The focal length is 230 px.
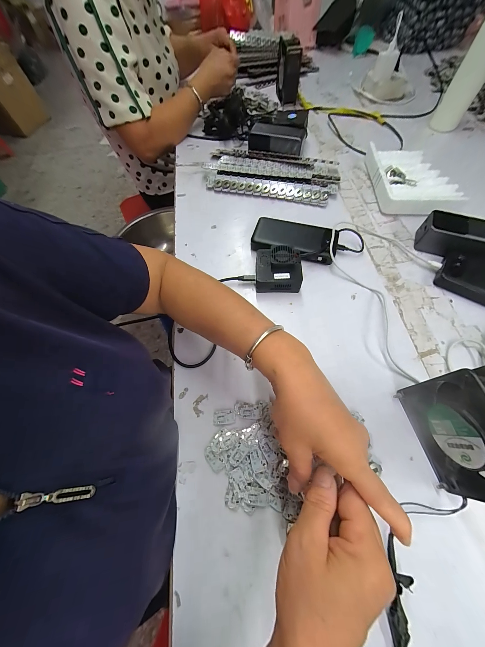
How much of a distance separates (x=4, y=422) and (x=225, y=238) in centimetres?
41.3

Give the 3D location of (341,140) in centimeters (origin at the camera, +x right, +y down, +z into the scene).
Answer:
(27.4, -50.4, 64.5)

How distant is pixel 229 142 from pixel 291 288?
511mm

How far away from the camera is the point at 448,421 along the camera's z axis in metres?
0.25

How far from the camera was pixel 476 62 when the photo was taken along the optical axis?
53.1cm

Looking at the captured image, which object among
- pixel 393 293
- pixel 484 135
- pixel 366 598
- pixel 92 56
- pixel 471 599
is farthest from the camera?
pixel 484 135

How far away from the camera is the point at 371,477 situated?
0.558 feet

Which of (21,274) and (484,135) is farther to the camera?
(484,135)

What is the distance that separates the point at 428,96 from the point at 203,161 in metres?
0.79

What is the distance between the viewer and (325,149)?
62.9cm

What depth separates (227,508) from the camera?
26.6 centimetres

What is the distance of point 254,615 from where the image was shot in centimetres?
22.4

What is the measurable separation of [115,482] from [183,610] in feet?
0.58

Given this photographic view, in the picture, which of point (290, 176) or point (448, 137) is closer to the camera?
point (290, 176)

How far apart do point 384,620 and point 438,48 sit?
5.489 ft

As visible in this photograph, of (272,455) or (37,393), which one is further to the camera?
(272,455)

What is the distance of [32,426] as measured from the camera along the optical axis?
157mm

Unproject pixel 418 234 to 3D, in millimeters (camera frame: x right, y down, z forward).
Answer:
(340, -171, 446)

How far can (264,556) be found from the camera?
244 millimetres

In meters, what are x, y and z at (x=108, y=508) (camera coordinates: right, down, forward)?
(-0.106, 0.146, 0.176)

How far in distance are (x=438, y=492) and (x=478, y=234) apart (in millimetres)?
406

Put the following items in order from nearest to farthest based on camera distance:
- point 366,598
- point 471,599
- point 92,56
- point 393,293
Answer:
1. point 366,598
2. point 471,599
3. point 393,293
4. point 92,56

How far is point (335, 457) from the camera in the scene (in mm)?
174
